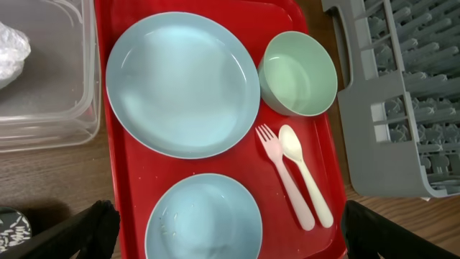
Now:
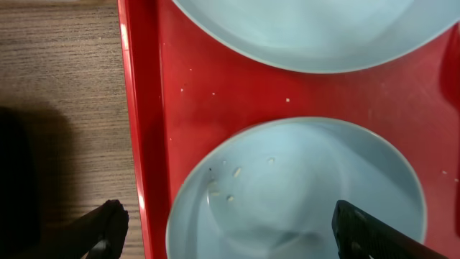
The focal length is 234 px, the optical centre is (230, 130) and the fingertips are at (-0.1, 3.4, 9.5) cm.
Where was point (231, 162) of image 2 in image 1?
[170, 211]
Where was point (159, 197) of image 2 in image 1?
[131, 245]
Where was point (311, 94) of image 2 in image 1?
[203, 168]
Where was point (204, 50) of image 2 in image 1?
[149, 157]
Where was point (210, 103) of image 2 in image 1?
[155, 181]
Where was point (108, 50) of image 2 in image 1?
[99, 164]
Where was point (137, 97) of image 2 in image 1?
[119, 184]
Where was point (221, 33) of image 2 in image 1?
[156, 148]
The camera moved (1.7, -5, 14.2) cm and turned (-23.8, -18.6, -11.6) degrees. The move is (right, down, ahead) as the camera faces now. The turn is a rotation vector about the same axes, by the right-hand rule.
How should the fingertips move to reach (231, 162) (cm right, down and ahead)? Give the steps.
Match in image 1: (170, 211)
Lens distortion: small
Corrected for the turn = (170, 211) rotated by (23.8, 18.6, 11.6) degrees = (244, 105)
Parallax in y = 105 − 162 = -57 px
Pixels from centre = 105 − 130 = -25 px
Depth = (focal length × move down − pixels from centre × move ahead) / parallax = (234 × (-5) − (-25) × 14.2) / (-57) = (-1170 − (-355)) / (-57) = -815 / (-57) = 14.3 cm
Right of the camera = (x − centre x) × depth / focal length = (231 − 230) × 14.3 / 234 = 0.1 cm
Down from the camera = (y − centre y) × depth / focal length = (162 − 130) × 14.3 / 234 = 2.0 cm
From the fingertips = (right, down, depth) − fingertips = (0.1, 2.0, 14.3) − (-0.1, 3.4, 9.5) = (0.2, -1.4, 4.8) cm
Between the fingers? no
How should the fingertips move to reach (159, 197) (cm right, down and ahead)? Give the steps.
Match in image 1: (131, 245)
Lens distortion: small
Corrected for the turn = (131, 245) rotated by (23.8, 18.6, 11.6) degrees = (209, 124)
Parallax in y = 124 − 197 = -73 px
Pixels from centre = 124 − 130 = -6 px
Depth = (focal length × move down − pixels from centre × move ahead) / parallax = (234 × (-5) − (-6) × 14.2) / (-73) = (-1170 − (-85.2)) / (-73) = -1084.8 / (-73) = 14.9 cm
Right of the camera = (x − centre x) × depth / focal length = (159 − 230) × 14.9 / 234 = -4.5 cm
Down from the camera = (y − centre y) × depth / focal length = (197 − 130) × 14.9 / 234 = 4.3 cm
From the fingertips = (right, down, depth) − fingertips = (-4.5, 4.3, 14.9) − (-0.1, 3.4, 9.5) = (-4.4, 0.9, 5.4) cm
Between the fingers? no
